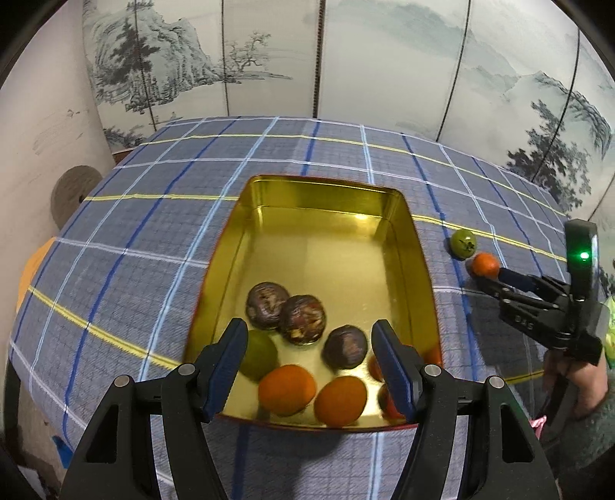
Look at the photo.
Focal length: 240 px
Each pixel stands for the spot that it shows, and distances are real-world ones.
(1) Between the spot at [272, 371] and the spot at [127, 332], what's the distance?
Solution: 16.0cm
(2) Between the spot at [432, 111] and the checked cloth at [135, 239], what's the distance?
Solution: 96.9cm
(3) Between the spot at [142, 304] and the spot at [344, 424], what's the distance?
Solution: 21.7cm
